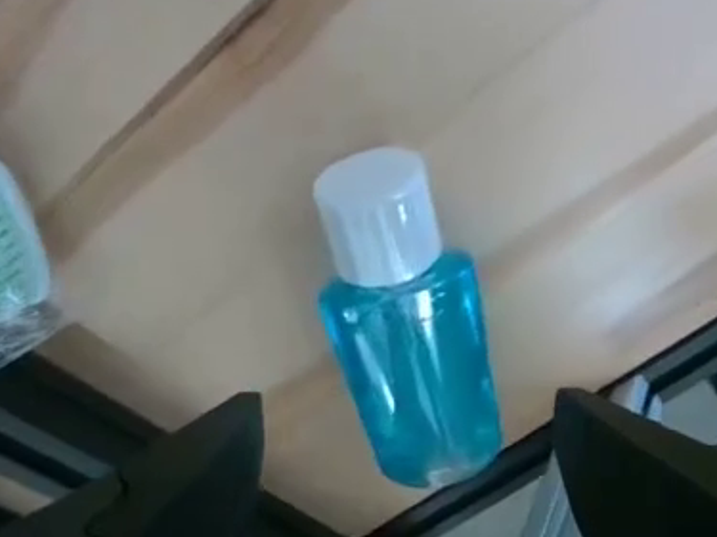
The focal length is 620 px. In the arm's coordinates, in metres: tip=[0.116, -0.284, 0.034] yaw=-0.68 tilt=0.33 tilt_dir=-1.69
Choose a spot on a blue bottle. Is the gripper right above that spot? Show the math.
Blue bottle: pixel (402, 348)
Where the gripper would land: (384, 322)
Error right in the picture ≈ 0.004 m
Error up in the picture ≈ -0.007 m
Picture right, in the arm's axes = (cos(yaw), sin(yaw)) = (cos(-0.68), sin(-0.68)) = (0.778, -0.629)
Picture up, in the arm's axes = (-sin(yaw), cos(yaw)) = (0.629, 0.778)
Move = error right · picture right + error up · picture up = 0.004 · (0.778, -0.629) + (-0.007) · (0.629, 0.778) = (-0.001, -0.008) m
Goal = tip + move = (0.116, -0.284) + (-0.001, -0.008) = (0.115, -0.292) m
Distance to move = √((-0.001)² + (-0.008)²) = 0.008 m
Lined up (within 0.02 m)? 0.008 < 0.02, so yes
